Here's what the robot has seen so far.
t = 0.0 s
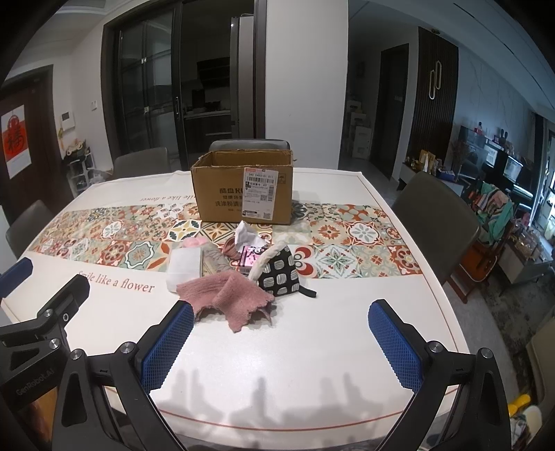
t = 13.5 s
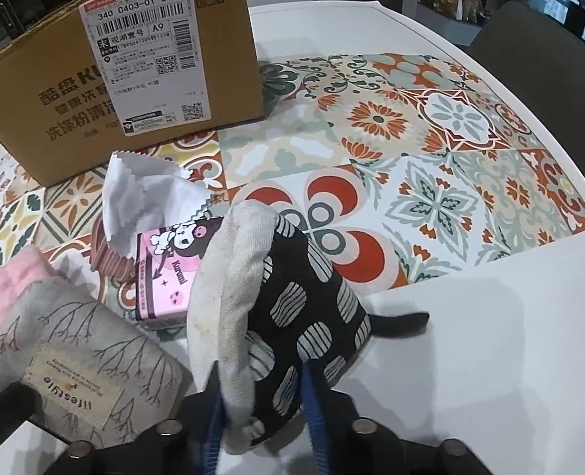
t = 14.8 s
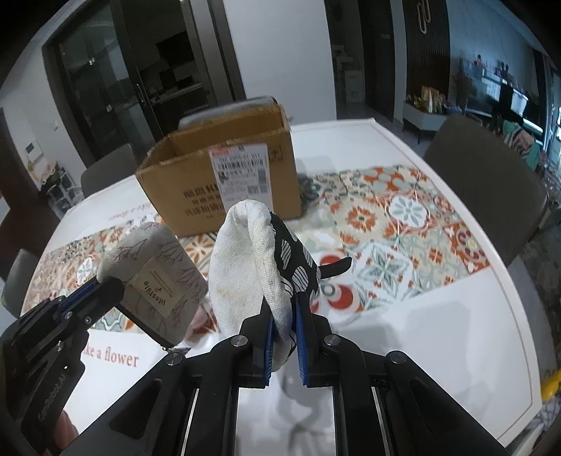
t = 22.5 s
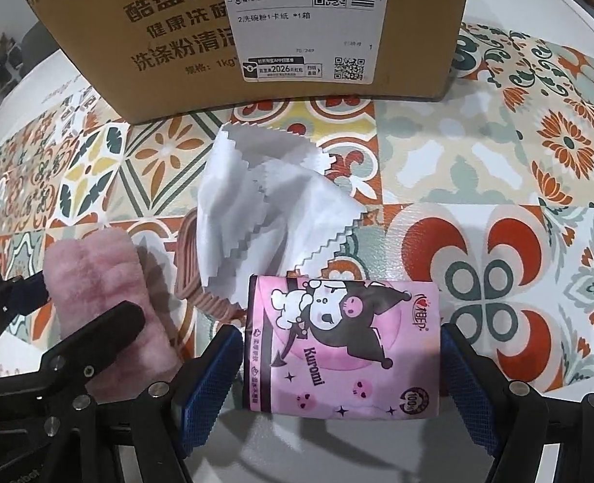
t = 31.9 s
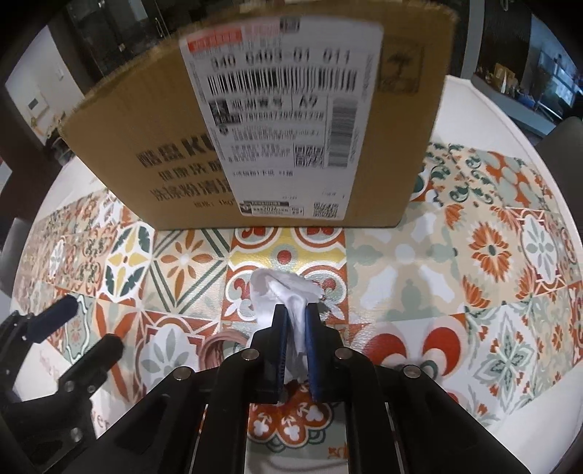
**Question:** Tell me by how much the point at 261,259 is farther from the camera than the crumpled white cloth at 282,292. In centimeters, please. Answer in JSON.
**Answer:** {"estimate_cm": 4.4}

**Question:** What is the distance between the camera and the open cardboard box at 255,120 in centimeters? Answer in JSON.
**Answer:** {"estimate_cm": 8.7}

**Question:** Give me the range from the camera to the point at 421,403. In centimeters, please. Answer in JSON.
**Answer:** {"estimate_cm": 4.9}

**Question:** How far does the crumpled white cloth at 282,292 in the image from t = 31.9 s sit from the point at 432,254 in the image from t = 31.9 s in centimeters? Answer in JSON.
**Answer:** {"estimate_cm": 11.7}

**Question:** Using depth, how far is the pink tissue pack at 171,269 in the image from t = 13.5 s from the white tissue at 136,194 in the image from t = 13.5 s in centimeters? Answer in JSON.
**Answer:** {"estimate_cm": 6.1}

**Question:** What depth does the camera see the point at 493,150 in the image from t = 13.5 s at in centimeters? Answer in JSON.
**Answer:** {"estimate_cm": 23.3}

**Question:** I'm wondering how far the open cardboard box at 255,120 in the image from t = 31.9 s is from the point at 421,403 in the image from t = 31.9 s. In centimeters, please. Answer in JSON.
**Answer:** {"estimate_cm": 12.5}

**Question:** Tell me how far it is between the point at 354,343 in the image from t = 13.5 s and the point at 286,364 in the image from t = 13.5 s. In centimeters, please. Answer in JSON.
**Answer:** {"estimate_cm": 4.2}

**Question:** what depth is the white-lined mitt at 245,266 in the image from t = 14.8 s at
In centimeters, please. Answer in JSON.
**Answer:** {"estimate_cm": 13.5}

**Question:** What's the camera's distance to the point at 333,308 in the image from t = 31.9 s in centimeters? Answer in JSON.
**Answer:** {"estimate_cm": 14.6}

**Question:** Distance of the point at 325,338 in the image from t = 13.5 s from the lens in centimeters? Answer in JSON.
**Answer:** {"estimate_cm": 12.1}

